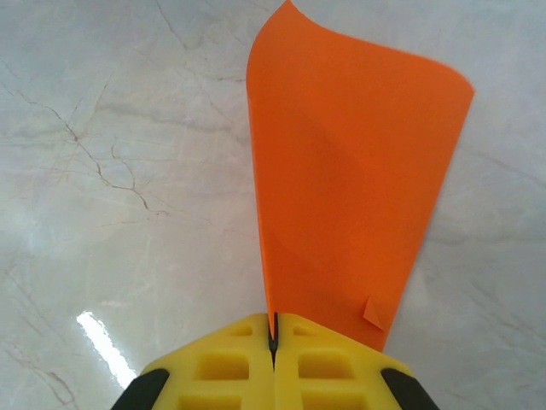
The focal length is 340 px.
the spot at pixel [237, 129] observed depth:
5.7 in
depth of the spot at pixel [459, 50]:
5.8 in
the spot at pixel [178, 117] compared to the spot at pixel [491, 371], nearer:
the spot at pixel [491, 371]
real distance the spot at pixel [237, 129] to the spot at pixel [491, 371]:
4.9 in
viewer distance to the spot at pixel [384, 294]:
4.5 in
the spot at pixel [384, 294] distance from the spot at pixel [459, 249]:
1.2 in
